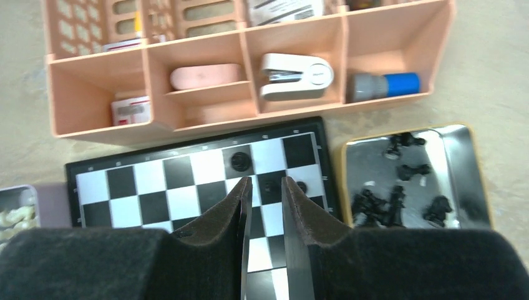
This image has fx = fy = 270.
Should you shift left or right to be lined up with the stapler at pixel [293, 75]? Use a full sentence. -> To bring the tool in line with the stapler at pixel [293, 75], nudge it right.
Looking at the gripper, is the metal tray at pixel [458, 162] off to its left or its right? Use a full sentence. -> The metal tray at pixel [458, 162] is positioned to the gripper's right.
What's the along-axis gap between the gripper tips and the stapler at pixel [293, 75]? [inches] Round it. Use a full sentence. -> Only counting the approach direction, the stapler at pixel [293, 75] is forward of the fingertip plane by 5 inches.
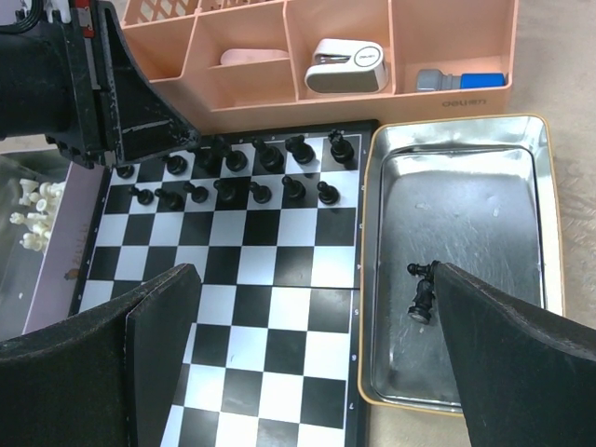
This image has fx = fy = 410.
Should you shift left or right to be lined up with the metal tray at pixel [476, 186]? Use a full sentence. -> To bring the tool in line with the metal tray at pixel [476, 186], nudge it right.
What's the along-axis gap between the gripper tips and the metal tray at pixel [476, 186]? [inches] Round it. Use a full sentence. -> Only counting the approach direction, the metal tray at pixel [476, 186] is forward of the fingertip plane by 5 inches.
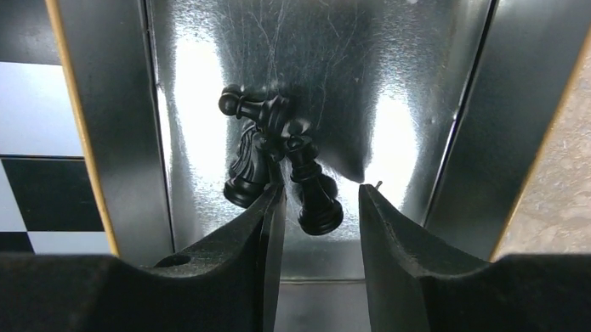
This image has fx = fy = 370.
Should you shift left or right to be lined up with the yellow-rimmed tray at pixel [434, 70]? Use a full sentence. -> To bring the tool in line with the yellow-rimmed tray at pixel [434, 70], nudge it right.
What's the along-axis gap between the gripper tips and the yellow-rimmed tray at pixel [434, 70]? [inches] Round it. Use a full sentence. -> Only counting the approach direction, the yellow-rimmed tray at pixel [434, 70] is forward of the fingertip plane by 1 inch.
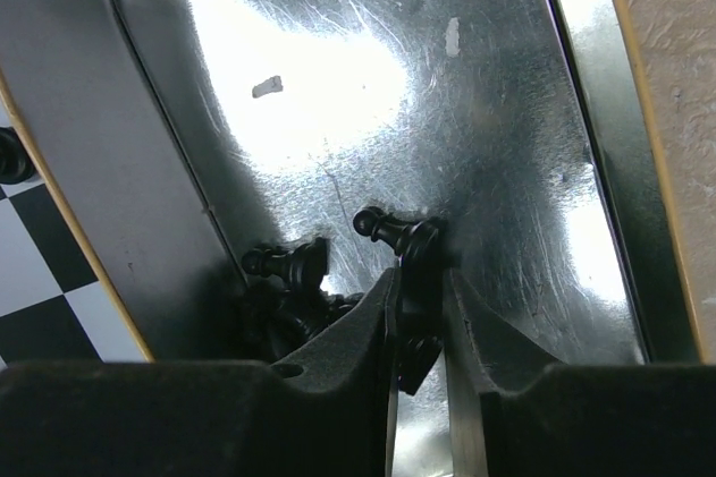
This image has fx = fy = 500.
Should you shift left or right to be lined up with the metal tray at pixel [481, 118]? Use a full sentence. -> To bring the tool in line with the metal tray at pixel [481, 118], nudge it right.
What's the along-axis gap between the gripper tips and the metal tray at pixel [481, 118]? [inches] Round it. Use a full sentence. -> Only counting the approach direction, the metal tray at pixel [481, 118] is forward of the fingertip plane by 1 inch.
